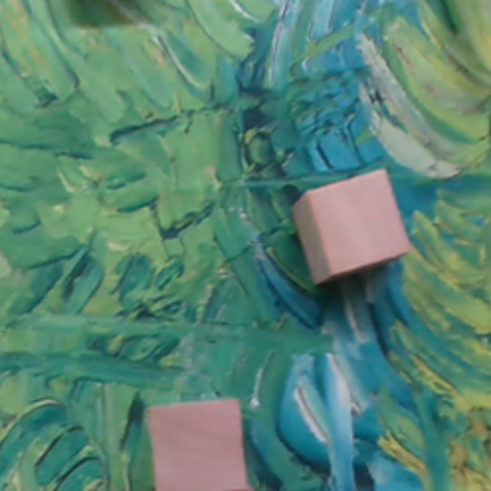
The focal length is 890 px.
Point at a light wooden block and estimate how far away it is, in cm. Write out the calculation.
Location: (195, 428)
Opposite edges: (153, 453), (242, 444)
Apparent span = sqrt((242 - 153)**2 + (453 - 444)**2) = 89 px
True span ~ 2.9 cm
Distance = focal length * true span / apparent span = 890 * 2.9 / 89 = 29.0 cm
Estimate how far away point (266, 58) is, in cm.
33.5
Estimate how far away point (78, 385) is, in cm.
31.9
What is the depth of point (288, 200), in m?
0.332
